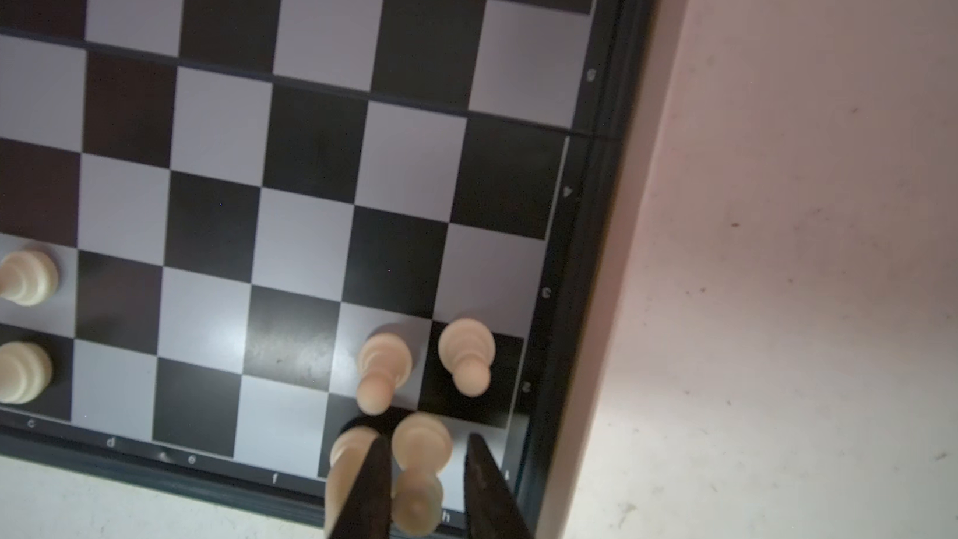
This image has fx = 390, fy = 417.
From the board at (263, 98), which vertical direction in the image leads to the pawn at (464, 338)? Say up or down.
down

Taking the pawn at (464, 338) as the fixed target, in which direction, right or left, must the board at (263, 98) travel within the frame?
right

Is the pawn at (464, 338) narrow enough to grasp if the fingers open to 3 cm?
Yes.

